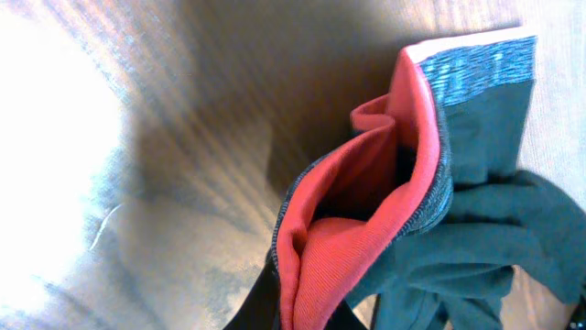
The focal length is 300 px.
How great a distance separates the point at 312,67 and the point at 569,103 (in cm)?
36.8

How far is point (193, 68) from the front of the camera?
0.454 ft

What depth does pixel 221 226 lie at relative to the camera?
0.534 ft

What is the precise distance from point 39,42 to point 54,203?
64mm

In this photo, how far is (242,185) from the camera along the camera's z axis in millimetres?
164

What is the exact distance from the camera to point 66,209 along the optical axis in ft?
0.412

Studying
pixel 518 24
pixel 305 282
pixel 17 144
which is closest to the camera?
pixel 305 282

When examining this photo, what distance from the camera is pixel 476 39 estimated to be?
23.7cm

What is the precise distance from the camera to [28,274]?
124mm

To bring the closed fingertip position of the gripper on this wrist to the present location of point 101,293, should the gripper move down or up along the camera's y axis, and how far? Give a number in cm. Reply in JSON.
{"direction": "down", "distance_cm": 2.7}

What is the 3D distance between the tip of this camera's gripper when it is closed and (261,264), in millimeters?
93

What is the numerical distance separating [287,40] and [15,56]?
0.374 feet

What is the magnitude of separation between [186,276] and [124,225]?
4.3 cm

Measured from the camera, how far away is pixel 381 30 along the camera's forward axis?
18.8 centimetres

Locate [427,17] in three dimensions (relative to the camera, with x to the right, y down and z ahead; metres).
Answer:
(0.092, -0.103, 0.206)

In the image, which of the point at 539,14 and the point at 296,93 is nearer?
the point at 296,93

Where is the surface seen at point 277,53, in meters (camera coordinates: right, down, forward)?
(-0.009, -0.059, 0.157)

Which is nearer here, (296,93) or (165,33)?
(165,33)

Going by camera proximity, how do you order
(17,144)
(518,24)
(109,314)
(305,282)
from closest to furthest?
(305,282)
(17,144)
(109,314)
(518,24)

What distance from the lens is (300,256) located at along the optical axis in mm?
90

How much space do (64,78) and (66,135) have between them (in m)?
0.022

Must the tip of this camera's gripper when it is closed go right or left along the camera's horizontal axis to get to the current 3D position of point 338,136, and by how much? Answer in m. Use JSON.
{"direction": "right", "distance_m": 0.028}

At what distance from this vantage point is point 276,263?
0.083 meters

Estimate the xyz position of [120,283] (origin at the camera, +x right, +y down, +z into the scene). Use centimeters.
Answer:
(-8.5, 5.7, 14.3)

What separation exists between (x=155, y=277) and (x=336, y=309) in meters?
0.124

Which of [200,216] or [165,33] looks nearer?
[165,33]

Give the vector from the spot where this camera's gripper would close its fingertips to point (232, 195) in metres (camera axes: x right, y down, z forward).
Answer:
(-0.034, -0.017, 0.067)
